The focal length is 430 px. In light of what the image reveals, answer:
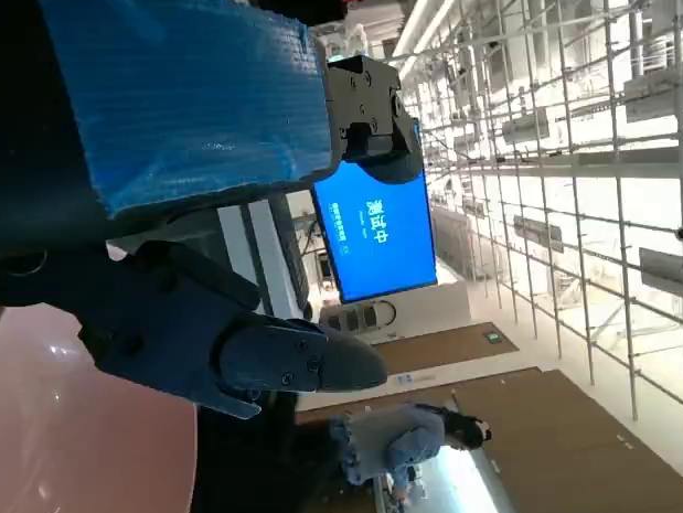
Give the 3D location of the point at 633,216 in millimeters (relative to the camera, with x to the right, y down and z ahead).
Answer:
(1762, -240, 2584)

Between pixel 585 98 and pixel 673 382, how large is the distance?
6.013ft

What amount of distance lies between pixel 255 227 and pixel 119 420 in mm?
803

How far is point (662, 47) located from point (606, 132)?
1.786ft

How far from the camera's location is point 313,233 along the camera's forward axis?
1.385 m

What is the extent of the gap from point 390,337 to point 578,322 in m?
1.762

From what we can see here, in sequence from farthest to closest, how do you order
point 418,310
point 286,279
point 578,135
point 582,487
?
1. point 418,310
2. point 578,135
3. point 582,487
4. point 286,279

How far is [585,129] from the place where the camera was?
2878mm

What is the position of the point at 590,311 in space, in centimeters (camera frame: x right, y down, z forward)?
(186.5, 41.3, 321.1)

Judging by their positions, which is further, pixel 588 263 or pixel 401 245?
pixel 588 263

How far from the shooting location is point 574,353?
3.387 m

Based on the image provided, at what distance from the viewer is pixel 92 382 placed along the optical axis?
0.294m

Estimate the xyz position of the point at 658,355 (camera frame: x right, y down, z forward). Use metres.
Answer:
(1.957, 0.614, 2.642)

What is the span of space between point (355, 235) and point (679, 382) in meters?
2.402

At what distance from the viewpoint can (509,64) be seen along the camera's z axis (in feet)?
11.659

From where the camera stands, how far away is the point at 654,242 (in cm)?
248.7

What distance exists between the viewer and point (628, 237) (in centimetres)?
268.6

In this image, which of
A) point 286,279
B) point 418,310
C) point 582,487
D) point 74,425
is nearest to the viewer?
point 74,425

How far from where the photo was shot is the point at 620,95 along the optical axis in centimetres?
250.6

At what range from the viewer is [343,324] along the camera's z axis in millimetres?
4468

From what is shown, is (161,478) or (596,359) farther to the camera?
(596,359)

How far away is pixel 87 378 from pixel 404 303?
4.213 metres

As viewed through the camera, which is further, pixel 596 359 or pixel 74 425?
pixel 596 359
